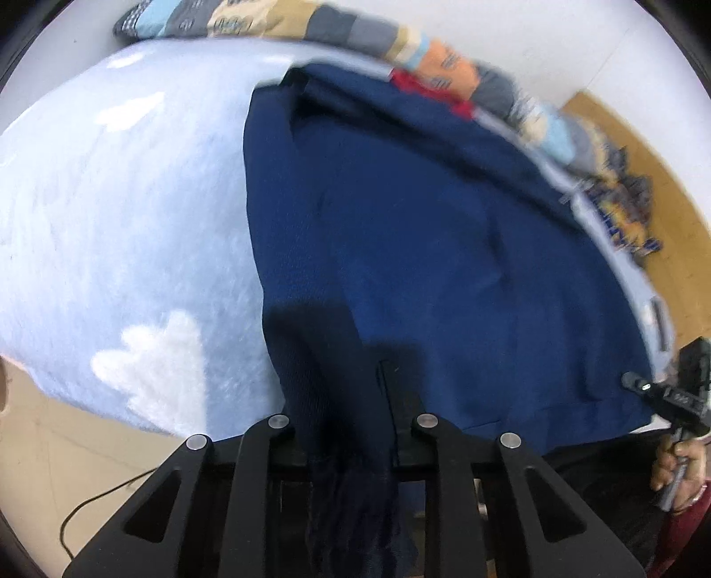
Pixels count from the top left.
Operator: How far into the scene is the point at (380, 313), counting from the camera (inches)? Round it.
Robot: 6 inches, roughly.
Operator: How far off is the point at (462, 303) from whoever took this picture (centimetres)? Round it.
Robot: It's about 17 centimetres away.
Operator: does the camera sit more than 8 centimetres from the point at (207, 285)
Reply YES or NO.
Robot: YES
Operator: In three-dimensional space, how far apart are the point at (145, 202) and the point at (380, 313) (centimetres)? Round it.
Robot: The distance is about 18 centimetres.
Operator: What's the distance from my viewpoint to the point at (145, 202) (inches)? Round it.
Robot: Roughly 6 inches.
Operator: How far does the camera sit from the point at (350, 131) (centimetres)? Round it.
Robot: 22 centimetres from the camera.
